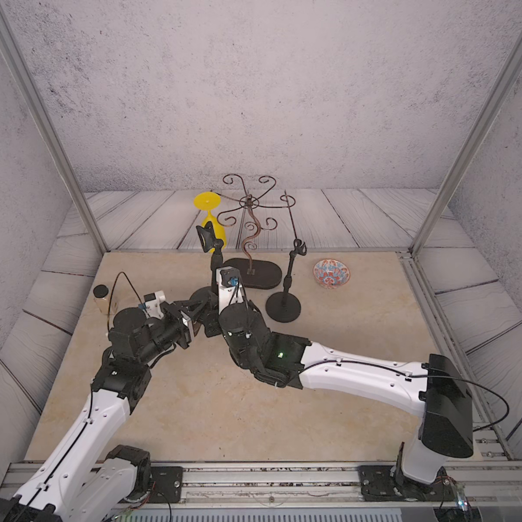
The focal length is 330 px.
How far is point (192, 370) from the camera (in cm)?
93.4
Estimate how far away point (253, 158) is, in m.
1.002
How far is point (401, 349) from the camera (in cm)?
100.9
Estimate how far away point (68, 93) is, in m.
0.855
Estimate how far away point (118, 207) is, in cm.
112.9
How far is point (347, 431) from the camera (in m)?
0.824
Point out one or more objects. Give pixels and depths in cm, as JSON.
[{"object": "black microphone stand pole", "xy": [298, 245], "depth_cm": 92.4}, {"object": "aluminium front rail", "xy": [205, 485], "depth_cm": 75.7}, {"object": "spice jar black lid", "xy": [101, 290], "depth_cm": 100.1}, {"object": "scrolled wire holder", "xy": [250, 203], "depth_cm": 92.0}]
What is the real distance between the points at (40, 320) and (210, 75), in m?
0.779
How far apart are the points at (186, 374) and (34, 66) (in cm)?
87.7
